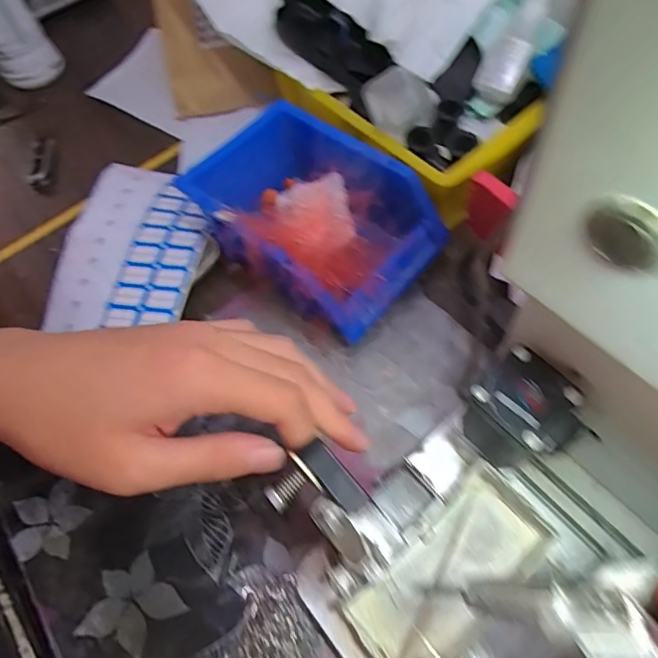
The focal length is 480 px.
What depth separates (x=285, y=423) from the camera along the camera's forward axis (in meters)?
0.207

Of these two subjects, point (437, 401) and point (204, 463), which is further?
point (437, 401)

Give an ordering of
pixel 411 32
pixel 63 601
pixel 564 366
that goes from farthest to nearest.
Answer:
pixel 411 32 → pixel 63 601 → pixel 564 366

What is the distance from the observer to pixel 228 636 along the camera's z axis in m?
0.292

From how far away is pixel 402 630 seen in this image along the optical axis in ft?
0.856

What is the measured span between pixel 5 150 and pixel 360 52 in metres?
0.397

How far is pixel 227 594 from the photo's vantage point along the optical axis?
301 mm

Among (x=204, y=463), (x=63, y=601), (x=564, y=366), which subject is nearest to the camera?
(x=204, y=463)

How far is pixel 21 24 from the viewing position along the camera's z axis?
0.545 metres

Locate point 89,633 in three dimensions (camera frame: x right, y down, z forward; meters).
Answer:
(-0.143, 0.182, 0.303)

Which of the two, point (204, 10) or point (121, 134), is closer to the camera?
point (204, 10)

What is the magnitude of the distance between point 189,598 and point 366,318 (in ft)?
0.686

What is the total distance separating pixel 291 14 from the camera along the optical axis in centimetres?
42.7

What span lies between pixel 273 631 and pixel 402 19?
1.569 ft

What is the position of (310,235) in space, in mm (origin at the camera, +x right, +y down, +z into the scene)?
(-13, -70, 352)

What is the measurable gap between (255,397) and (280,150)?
263mm

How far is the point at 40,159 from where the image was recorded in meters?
0.511

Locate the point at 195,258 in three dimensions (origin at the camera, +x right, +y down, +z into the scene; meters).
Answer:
(-0.108, -0.058, 0.395)

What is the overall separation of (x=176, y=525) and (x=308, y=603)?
10.4 cm

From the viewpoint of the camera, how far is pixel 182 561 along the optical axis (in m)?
0.315

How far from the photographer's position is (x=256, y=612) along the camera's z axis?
0.293 metres

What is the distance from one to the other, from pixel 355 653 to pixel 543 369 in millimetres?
181

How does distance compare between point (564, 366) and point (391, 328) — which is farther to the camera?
point (391, 328)
